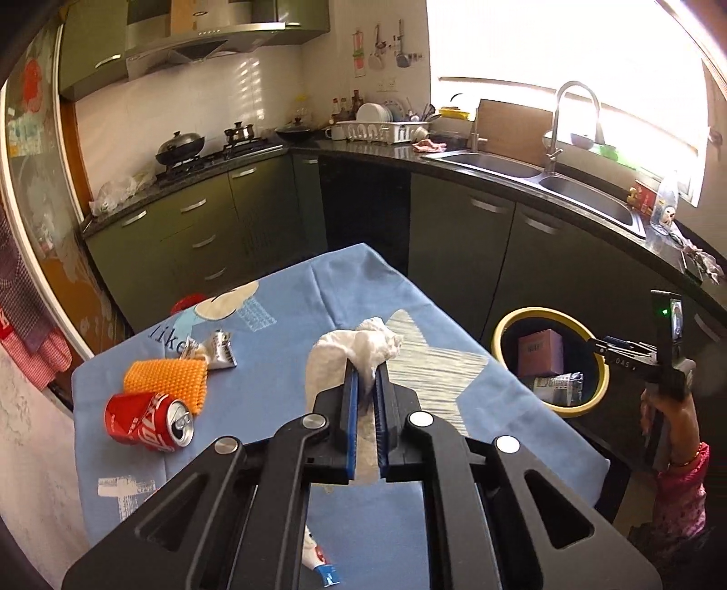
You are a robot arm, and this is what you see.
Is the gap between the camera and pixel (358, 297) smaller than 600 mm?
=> yes
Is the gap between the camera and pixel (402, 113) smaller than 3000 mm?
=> yes
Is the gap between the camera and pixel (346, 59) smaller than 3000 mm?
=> yes
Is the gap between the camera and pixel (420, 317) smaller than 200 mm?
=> no
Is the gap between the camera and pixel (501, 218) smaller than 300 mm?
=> no
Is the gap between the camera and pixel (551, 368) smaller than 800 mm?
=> yes
